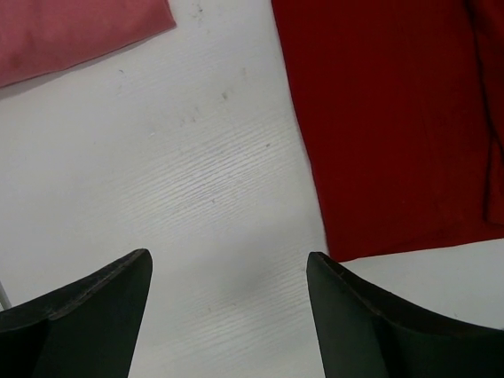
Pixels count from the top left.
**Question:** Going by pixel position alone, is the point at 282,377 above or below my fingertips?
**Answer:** Below

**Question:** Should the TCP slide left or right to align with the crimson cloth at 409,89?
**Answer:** Right

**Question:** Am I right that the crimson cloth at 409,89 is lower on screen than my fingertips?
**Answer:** No

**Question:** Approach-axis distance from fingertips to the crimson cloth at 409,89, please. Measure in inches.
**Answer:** 8.7 inches

